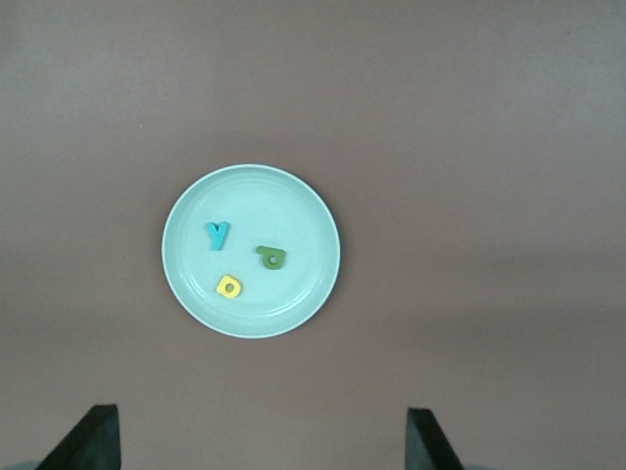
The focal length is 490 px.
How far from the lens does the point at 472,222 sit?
1.838 feet

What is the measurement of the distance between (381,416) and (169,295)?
0.30 meters

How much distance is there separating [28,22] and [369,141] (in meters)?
0.39

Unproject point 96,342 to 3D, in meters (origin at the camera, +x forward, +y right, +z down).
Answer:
(0.587, -0.266, 0.132)

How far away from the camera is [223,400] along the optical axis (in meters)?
0.60

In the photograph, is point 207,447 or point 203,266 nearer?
point 203,266

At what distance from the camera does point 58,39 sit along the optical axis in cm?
52.1

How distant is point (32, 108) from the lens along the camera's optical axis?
0.53m

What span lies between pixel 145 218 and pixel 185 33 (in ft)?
0.69

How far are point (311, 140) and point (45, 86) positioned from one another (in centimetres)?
30.1

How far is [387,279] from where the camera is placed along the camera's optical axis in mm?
572

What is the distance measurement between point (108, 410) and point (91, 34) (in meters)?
0.50

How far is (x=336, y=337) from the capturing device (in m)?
0.58

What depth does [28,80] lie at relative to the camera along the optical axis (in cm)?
52.9

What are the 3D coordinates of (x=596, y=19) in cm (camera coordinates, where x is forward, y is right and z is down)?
(52.1, 29.9, -22.7)

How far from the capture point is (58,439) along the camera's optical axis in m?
0.61

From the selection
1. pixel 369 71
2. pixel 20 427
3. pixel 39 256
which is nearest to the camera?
pixel 369 71

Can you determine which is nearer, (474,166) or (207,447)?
(474,166)

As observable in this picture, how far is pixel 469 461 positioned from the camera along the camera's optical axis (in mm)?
616

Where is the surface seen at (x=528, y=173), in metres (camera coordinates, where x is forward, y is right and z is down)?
(0.551, 0.241, -0.069)

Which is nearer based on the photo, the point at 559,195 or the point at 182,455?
the point at 559,195

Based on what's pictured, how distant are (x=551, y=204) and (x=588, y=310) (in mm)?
138

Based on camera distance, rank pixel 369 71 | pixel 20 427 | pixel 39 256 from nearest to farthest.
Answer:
pixel 369 71, pixel 39 256, pixel 20 427
